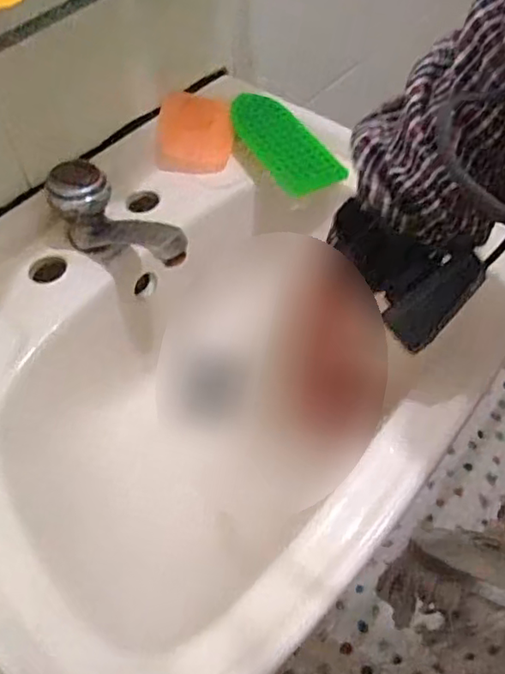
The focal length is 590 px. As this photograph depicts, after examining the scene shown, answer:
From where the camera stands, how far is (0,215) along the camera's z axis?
48.4 cm

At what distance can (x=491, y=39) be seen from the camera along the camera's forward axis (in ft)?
0.93

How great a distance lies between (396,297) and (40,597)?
0.916 feet

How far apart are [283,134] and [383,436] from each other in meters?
0.29

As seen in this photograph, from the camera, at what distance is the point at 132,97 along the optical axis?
21.81 inches

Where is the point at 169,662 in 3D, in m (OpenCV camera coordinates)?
(-0.046, 0.180, 0.322)

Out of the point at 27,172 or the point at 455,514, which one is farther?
the point at 455,514

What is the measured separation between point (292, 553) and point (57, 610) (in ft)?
0.46

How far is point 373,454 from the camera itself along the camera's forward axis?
1.210 feet

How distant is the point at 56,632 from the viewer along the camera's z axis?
1.073ft

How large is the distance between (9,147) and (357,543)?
1.286 ft

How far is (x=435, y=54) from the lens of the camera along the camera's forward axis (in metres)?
0.34

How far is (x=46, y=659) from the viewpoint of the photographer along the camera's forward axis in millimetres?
318

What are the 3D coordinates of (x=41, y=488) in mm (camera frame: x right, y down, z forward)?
(-141, 101, 394)

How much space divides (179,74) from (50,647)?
1.627 ft

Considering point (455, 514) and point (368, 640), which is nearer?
point (368, 640)

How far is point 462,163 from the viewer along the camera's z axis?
312mm

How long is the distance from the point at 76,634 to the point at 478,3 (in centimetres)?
39.2

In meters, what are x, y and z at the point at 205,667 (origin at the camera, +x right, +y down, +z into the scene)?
(-0.025, 0.178, 0.312)

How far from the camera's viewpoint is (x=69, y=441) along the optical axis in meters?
0.43

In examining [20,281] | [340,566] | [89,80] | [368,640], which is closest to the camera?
[340,566]

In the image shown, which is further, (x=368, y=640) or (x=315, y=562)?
(x=368, y=640)

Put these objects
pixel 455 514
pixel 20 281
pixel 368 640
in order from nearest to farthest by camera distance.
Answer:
pixel 20 281, pixel 368 640, pixel 455 514
